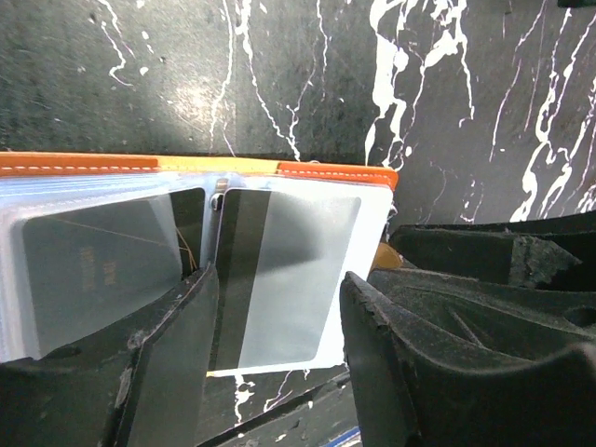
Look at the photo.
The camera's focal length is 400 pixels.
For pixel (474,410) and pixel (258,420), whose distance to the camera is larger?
Pixel (258,420).
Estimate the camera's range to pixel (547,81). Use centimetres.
Roughly 22.8 cm.
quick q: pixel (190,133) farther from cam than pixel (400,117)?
No.
